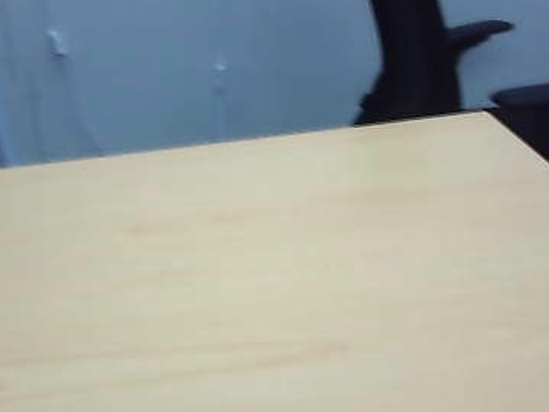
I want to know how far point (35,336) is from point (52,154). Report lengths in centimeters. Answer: 169.4 centimeters.
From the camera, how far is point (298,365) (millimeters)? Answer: 382 millimeters.
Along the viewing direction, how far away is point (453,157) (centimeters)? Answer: 64.9 centimeters.
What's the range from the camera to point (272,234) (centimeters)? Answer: 53.5 centimeters.
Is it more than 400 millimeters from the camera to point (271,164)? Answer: Yes.
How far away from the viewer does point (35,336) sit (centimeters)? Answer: 42.9 centimeters.
